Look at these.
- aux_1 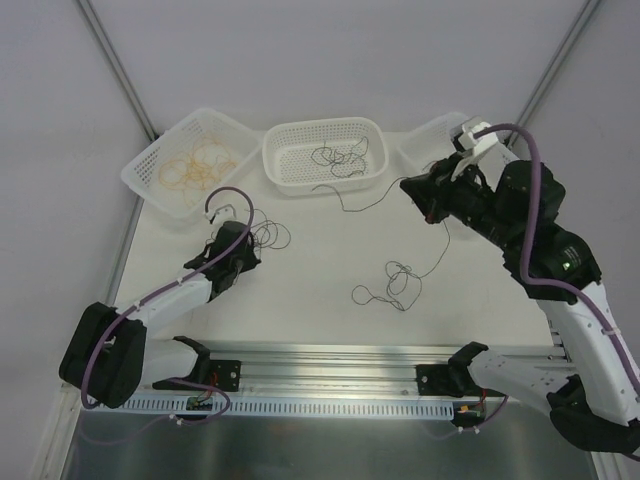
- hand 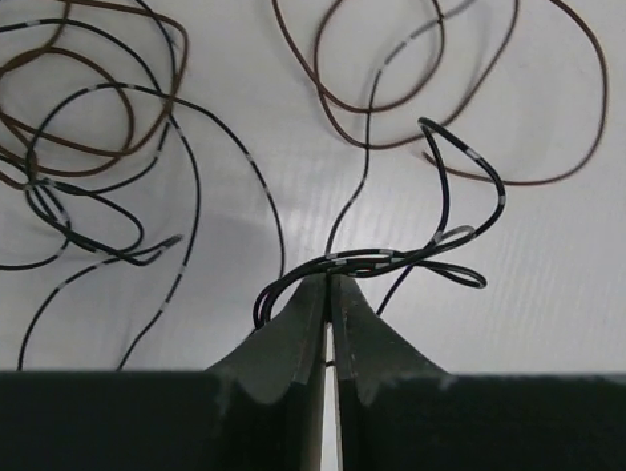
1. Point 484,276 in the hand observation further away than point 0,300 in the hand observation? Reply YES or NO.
YES.
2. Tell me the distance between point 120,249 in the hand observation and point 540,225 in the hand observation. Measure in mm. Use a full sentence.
The 3D distance between point 120,249 in the hand observation and point 540,225 in the hand observation comes to 164 mm.
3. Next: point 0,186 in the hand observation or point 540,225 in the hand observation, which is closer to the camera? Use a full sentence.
Of point 0,186 in the hand observation and point 540,225 in the hand observation, the lower depth value goes to point 0,186 in the hand observation.
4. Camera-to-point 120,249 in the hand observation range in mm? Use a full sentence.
Point 120,249 in the hand observation lies at roughly 176 mm from the camera.
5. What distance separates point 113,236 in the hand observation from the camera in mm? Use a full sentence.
Point 113,236 in the hand observation appears at a camera distance of 175 mm.
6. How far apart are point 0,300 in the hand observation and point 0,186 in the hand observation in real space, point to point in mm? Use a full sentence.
Measured in 3D, the distance from point 0,300 in the hand observation to point 0,186 in the hand observation is 36 mm.
